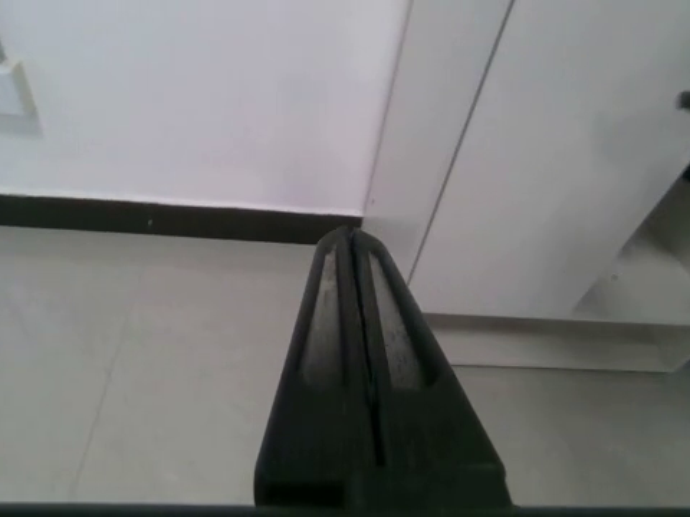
Which sits further from the lens, the spot at pixel column 33, row 246 or the spot at pixel column 397, row 94? It's the spot at pixel column 33, row 246.
Estimate, in the real 3D scene, the distance from the spot at pixel column 33, row 246 to the spot at pixel column 565, row 23. [millimetres] Around 715 millimetres.
Distance of the spot at pixel column 565, row 23 from the lens, in millimetres? Around 343 millimetres.
